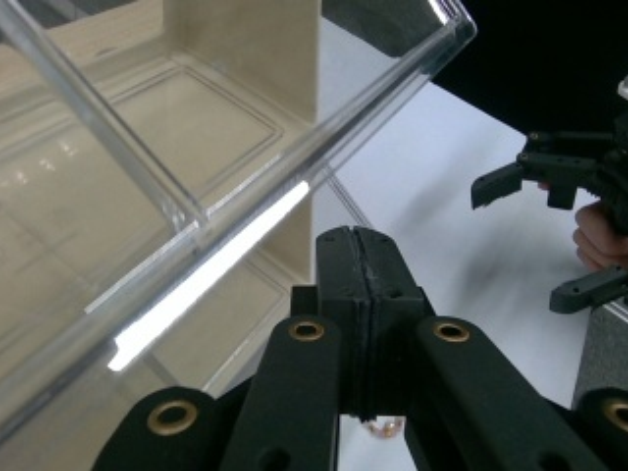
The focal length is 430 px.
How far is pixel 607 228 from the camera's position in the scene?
29.3 centimetres

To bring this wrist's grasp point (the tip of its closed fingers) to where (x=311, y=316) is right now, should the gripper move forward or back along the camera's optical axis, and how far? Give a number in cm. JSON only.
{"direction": "back", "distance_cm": 3.8}

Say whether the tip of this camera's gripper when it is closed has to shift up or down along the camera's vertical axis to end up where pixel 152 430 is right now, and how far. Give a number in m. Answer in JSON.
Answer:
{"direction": "down", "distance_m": 0.017}

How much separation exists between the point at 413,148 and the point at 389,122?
0.138 feet

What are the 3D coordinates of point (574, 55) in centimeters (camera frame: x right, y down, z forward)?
(62.0, -42.9, 100.8)

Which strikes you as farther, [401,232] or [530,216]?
[530,216]

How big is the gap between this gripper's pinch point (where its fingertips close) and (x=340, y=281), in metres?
0.023

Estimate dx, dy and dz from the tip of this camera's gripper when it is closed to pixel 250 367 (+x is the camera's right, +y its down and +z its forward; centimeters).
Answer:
(-5.1, 7.8, 16.1)

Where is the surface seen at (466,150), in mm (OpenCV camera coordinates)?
(167, -94, 466)

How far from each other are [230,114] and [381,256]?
14.2 cm

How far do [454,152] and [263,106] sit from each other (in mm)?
295

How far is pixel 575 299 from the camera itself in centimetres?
23.6

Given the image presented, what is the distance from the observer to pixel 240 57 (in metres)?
0.225

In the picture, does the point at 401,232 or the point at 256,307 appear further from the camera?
the point at 401,232

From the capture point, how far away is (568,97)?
42.56 inches

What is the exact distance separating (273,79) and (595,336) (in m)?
1.370

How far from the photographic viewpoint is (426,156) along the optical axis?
446mm

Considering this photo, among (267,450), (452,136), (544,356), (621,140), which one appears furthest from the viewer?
(452,136)

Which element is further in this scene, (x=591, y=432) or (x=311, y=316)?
(x=311, y=316)

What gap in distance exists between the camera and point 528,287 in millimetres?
369

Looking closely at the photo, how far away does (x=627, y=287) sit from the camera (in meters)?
0.235

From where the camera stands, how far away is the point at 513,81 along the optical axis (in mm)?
1158

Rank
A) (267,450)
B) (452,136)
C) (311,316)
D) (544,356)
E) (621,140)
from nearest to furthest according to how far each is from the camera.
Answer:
(267,450), (311,316), (621,140), (544,356), (452,136)

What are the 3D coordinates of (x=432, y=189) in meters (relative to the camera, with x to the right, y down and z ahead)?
(0.117, -0.045, 0.418)

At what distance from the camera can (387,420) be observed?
0.900 ft

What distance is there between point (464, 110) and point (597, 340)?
41.90 inches
